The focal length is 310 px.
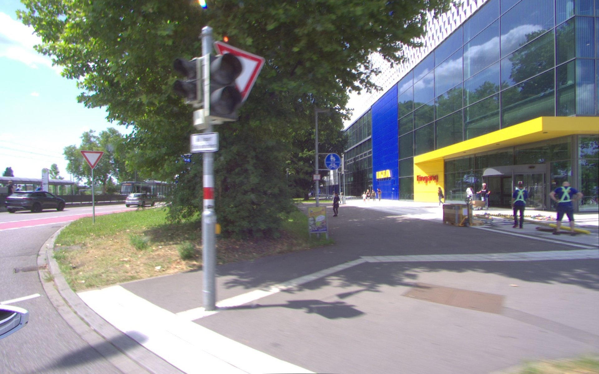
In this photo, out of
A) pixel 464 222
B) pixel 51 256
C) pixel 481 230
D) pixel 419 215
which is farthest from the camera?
pixel 419 215

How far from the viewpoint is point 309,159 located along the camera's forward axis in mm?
53236

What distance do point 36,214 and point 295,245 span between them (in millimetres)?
19797

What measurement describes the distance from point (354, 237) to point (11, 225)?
48.2 ft

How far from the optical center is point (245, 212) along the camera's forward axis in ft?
27.5

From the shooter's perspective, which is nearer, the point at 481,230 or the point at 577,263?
the point at 577,263

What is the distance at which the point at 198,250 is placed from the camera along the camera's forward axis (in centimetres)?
738

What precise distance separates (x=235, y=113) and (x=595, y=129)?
21.1 metres

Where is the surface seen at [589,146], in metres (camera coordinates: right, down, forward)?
(36.41, -5.59, 38.45)

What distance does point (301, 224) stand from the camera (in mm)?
15628

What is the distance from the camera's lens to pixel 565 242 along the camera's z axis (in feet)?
31.5

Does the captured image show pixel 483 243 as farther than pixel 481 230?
No

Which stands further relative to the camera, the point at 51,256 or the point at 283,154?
the point at 283,154

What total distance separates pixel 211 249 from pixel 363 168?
51.5 m

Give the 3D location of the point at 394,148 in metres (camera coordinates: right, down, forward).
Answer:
(12.94, -5.82, 41.70)

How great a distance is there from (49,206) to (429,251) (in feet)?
88.7

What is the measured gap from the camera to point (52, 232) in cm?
1144

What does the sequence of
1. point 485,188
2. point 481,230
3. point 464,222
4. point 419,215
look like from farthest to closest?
point 485,188 → point 419,215 → point 464,222 → point 481,230

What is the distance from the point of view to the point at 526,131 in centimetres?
1749

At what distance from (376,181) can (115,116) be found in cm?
4345

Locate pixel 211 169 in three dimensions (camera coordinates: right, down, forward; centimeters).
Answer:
(-241, -62, 836)

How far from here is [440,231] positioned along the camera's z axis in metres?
12.8

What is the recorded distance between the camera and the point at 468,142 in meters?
23.9
